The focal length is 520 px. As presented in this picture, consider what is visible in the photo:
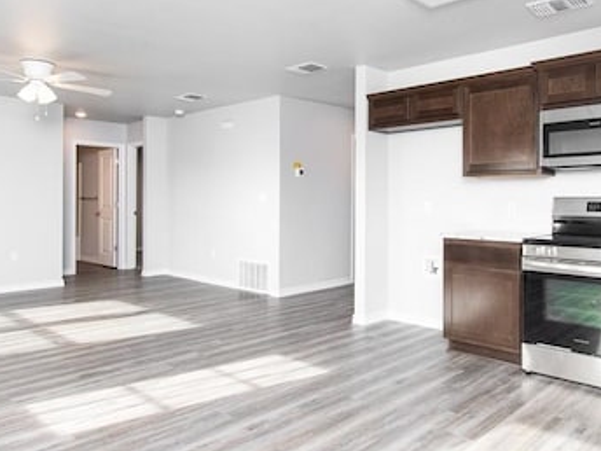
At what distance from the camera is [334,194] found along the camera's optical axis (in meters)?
7.32

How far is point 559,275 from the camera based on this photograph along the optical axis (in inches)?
134

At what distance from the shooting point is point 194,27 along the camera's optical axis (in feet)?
13.5

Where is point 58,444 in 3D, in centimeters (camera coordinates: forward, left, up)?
(275, 120, -110)

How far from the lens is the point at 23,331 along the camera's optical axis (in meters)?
5.07

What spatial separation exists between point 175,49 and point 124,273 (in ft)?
16.7

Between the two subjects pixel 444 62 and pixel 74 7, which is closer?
pixel 74 7

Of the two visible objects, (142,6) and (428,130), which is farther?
(428,130)

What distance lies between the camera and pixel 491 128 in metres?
4.05

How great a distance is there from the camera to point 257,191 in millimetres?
7034

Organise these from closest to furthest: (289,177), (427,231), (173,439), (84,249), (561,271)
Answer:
1. (173,439)
2. (561,271)
3. (427,231)
4. (289,177)
5. (84,249)

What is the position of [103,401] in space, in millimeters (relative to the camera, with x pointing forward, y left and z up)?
(3304, 1181, -1064)

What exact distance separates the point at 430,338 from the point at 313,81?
310 cm

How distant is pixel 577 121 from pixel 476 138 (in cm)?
81

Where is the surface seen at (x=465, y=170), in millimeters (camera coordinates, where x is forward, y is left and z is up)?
(4248, -1390, 463)

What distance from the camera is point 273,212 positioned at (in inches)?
267

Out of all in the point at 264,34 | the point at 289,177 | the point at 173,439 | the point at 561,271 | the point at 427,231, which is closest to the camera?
the point at 173,439

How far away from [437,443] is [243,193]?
512 cm

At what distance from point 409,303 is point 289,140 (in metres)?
2.77

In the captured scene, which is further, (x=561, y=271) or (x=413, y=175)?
(x=413, y=175)

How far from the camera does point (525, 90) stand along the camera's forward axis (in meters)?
3.85

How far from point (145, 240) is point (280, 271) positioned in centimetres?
291

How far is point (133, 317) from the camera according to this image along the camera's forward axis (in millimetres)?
5600
